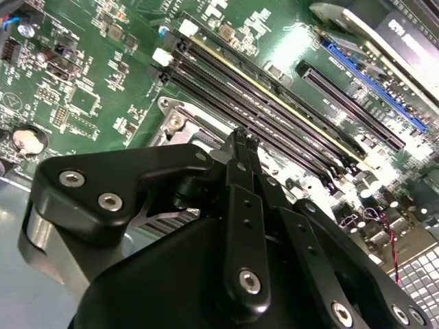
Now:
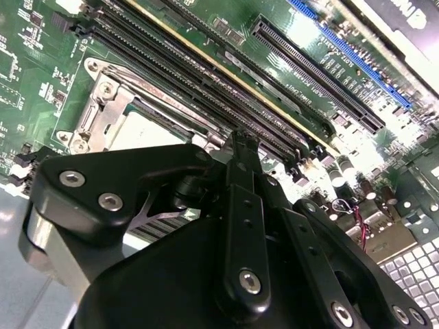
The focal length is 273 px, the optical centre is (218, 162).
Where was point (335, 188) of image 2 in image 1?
[361, 199]
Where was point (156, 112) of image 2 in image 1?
[215, 140]
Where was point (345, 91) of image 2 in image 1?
[372, 118]
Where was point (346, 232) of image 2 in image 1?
[373, 237]
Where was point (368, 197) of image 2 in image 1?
[391, 205]
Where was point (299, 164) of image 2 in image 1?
[335, 180]
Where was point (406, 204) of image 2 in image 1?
[423, 210]
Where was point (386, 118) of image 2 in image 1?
[405, 139]
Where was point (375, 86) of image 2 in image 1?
[396, 114]
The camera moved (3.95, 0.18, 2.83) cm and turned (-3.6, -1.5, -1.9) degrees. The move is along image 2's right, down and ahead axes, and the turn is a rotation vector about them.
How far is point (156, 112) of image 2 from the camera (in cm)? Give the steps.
In image 1: (215, 140)
Lens distortion: small
With the camera's turn undone = (215, 140) rotated by (3.6, 1.5, 1.9) degrees = (223, 123)
Disparity in x = 223 - 156 = 67 px
Pixels from centre = 223 - 218 = 5 px
Depth = (focal length * move right - pixels from centre * move ahead) / disparity = (273 * 3.95 - 5 * 2.83) / 67 = (1078.35 - 14.15) / 67 = 1064.2 / 67 = 15.9 cm
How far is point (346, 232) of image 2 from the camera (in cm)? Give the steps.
In image 1: (373, 237)
Lens distortion: small
With the camera's turn undone = (373, 237) rotated by (3.6, 1.5, 1.9) degrees = (378, 225)
Disparity in x = 378 - 346 = 32 px
Pixels from centre = 378 - 218 = 160 px
Depth = (focal length * move right - pixels from centre * move ahead) / disparity = (273 * 3.95 - 160 * 2.83) / 32 = (1078.35 - 452.8) / 32 = 625.55 / 32 = 19.5 cm
